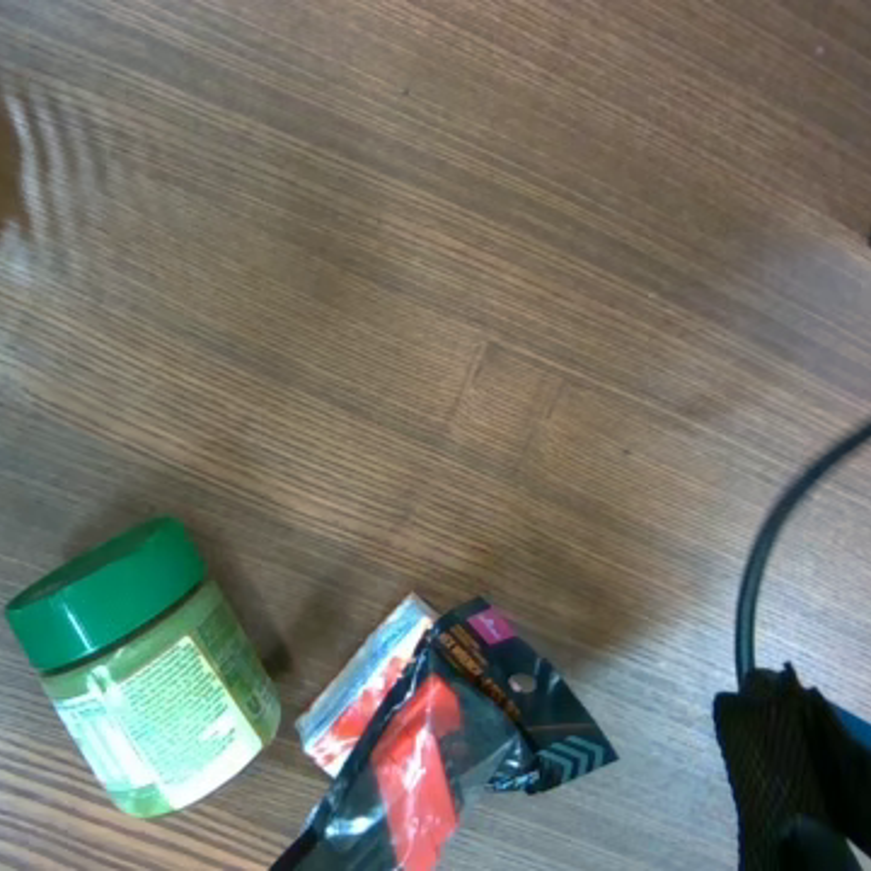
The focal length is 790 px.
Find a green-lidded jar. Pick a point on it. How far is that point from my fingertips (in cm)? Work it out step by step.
Where the fingertips would meet: at (331, 715), depth ≈ 9.5 cm
Green-lidded jar: at (127, 627), depth ≈ 24.4 cm
Forward = object depth − fingertip depth = 24.4 − 9.5 = 14.9 cm
Right of the fingertips ≈ -6.5 cm
Down from the fingertips ≈ 2.5 cm
Total distance = √(forward² + right² + down²) = √(14.9² + (-6.5)² + 2.5²) = 16.4 cm
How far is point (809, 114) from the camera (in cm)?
34.0
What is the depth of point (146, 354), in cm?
30.3
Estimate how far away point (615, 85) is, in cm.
32.6
